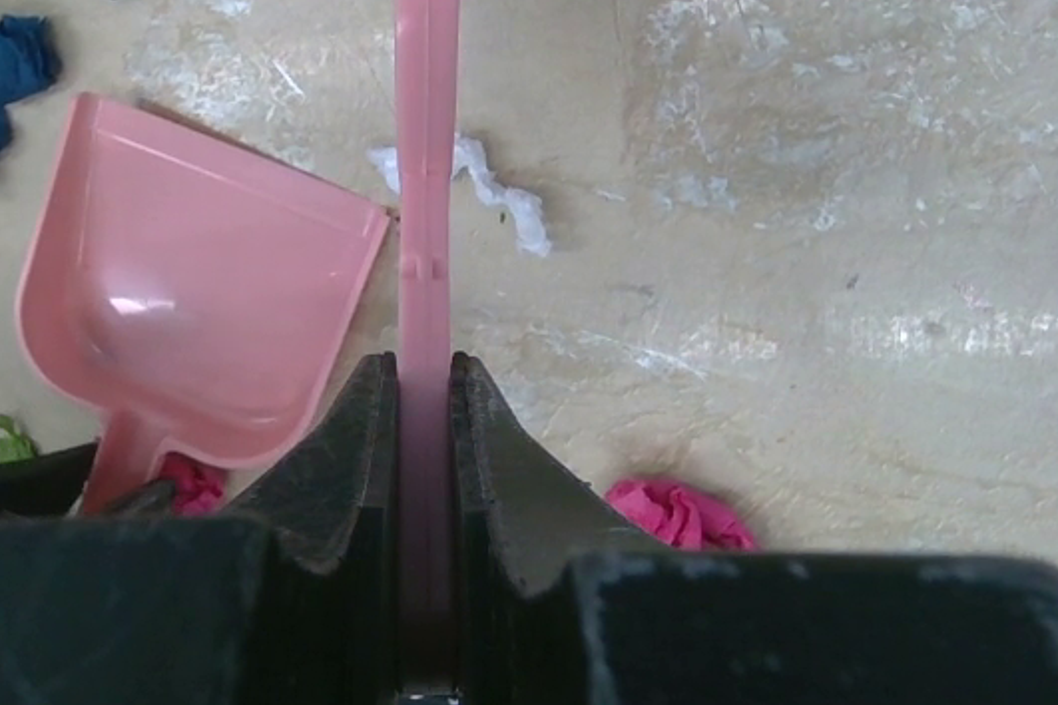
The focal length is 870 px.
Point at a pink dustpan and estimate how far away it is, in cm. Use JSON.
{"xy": [204, 251], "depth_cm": 38.1}
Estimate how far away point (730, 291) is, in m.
0.312
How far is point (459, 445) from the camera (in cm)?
10.9
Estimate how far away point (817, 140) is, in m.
0.290
